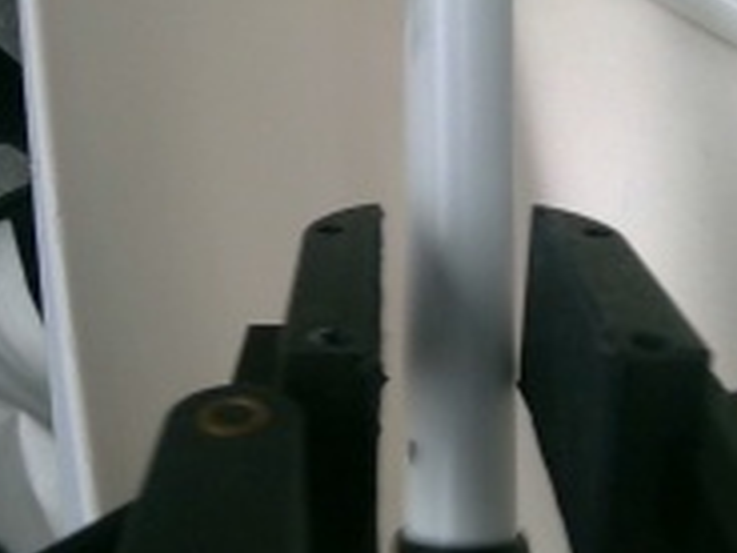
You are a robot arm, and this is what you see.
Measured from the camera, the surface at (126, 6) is 13.1 centimeters away.
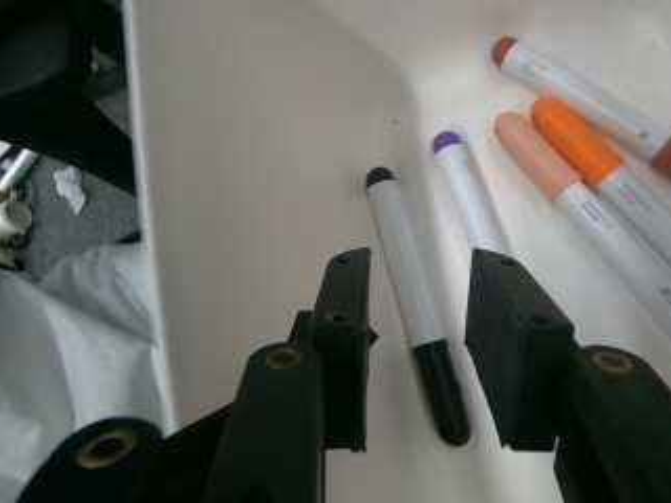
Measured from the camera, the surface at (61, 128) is 40.6 centimeters away.
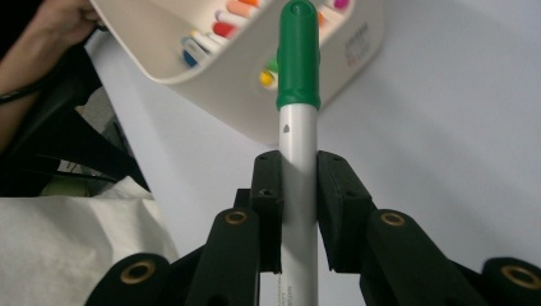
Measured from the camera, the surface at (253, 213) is 6.9 centimeters away.
